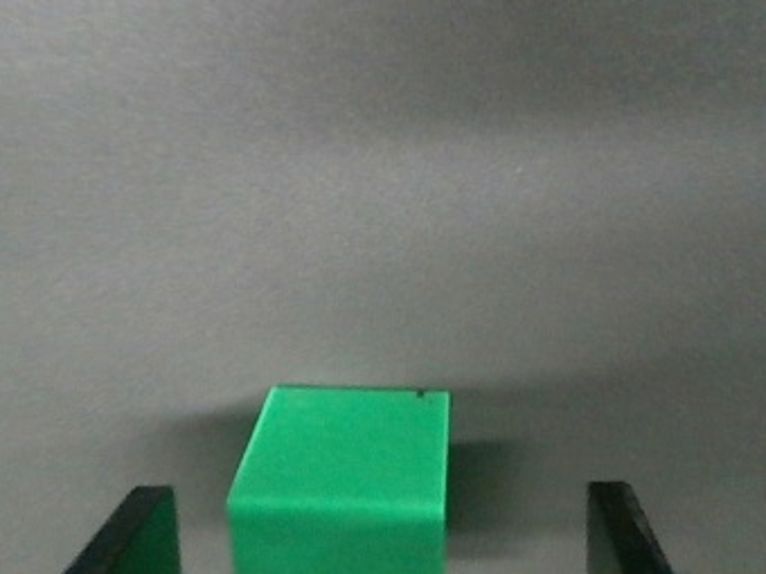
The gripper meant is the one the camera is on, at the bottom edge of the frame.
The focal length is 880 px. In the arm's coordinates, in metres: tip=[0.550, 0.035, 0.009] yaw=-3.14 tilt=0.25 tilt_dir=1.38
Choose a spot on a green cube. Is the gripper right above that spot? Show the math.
Green cube: at (339, 487)
Spot straight below the gripper: (384, 555)
Offset right in the picture ≈ -0.004 m
Offset up in the picture ≈ 0.028 m
Picture right, in the arm's axes = (cos(yaw), sin(yaw)) = (cos(-3.14), sin(-3.14)) = (-1.000, -0.002)
Picture up, in the arm's axes = (-sin(yaw), cos(yaw)) = (0.002, -1.000)
Move = offset right × picture right + offset up × picture up = -0.004 × (-1.000, -0.002) + 0.028 × (0.002, -1.000) = (0.004, -0.028) m
Target = tip + move = (0.550, 0.035) + (0.004, -0.028) = (0.554, 0.007) m
Distance to move = √(0.004² + (-0.028)²) = 0.028 m
Lined up (within 0.02 m)? 0.028 ≥ 0.02, so no
